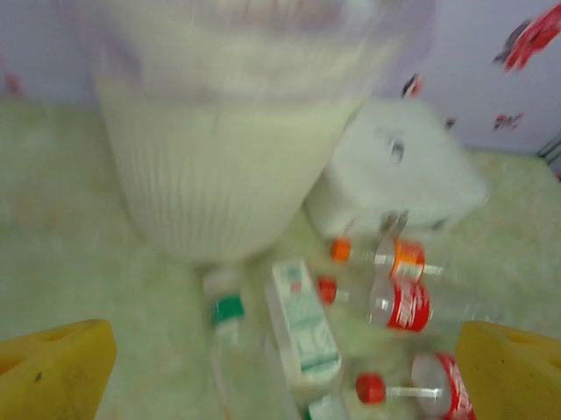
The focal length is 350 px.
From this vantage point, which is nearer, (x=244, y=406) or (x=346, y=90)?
(x=346, y=90)

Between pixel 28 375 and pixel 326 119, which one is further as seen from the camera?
pixel 326 119

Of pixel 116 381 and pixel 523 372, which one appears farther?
pixel 116 381

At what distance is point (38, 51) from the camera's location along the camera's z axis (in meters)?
0.48

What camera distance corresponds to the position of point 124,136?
0.28 m

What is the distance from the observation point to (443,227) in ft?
1.65

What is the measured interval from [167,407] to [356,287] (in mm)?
258

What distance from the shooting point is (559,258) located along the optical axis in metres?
0.59

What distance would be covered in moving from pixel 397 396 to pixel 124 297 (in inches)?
12.68

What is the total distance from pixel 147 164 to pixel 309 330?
21.6 centimetres

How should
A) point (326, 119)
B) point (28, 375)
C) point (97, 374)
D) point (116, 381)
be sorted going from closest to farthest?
point (28, 375), point (97, 374), point (326, 119), point (116, 381)

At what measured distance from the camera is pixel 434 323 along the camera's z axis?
0.44 m

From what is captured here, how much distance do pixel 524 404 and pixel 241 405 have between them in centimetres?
32.2

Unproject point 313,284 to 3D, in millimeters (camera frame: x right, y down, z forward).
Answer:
(35, 80, 365)

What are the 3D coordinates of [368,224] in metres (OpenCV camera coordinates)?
(0.114, 0.019, 0.448)

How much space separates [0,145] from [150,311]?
0.30 meters

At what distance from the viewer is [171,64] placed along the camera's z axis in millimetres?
194

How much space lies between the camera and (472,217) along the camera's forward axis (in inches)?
23.48

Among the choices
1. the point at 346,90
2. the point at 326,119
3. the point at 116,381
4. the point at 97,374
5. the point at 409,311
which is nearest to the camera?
the point at 97,374

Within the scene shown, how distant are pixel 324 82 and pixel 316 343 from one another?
9.48 inches

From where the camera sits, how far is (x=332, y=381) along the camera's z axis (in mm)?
329

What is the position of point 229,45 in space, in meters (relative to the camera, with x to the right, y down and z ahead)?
(-0.027, -0.087, 0.181)

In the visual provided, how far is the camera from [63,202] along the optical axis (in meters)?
0.42
